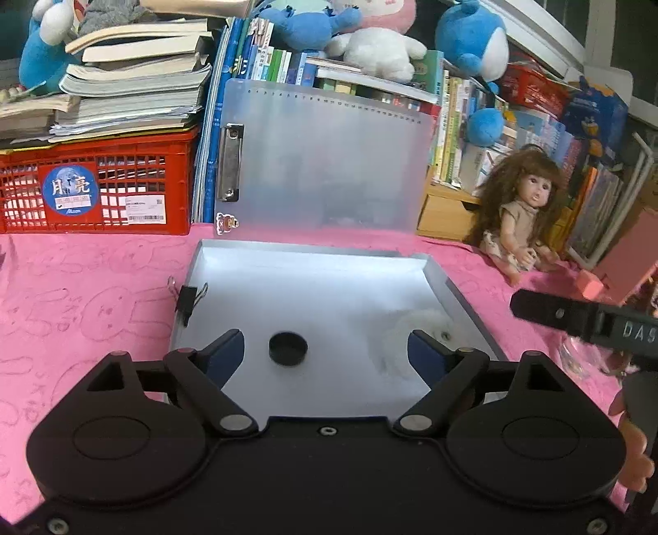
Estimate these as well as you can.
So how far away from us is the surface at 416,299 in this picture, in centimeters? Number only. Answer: 35.9
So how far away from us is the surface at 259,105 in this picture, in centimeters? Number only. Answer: 34.3
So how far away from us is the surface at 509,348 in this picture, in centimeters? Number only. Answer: 31.7
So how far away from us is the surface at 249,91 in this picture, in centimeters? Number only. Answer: 33.0
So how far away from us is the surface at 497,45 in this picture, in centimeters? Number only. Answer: 41.1
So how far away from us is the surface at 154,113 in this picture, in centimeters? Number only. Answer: 28.4
